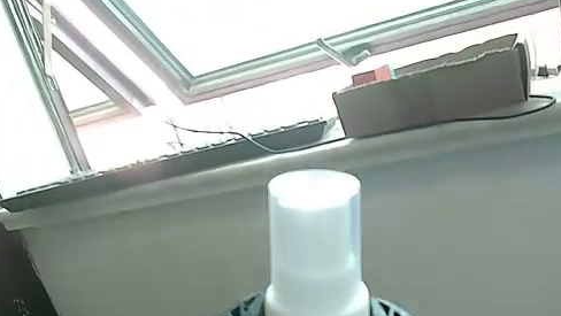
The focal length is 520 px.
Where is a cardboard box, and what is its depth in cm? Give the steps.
Position in the image: (483, 78)
Edge pixels: (342, 122), (528, 64)
Span in pixels = sqrt((528 - 342)^2 + (122 - 64)^2) = 195 px
Real span ≈ 17.9 cm
Depth = focal length * real span / span in pixels = 520 * 17.9 / 195 = 47.7 cm
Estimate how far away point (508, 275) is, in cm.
55.3
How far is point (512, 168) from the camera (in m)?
0.508
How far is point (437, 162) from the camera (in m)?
0.527
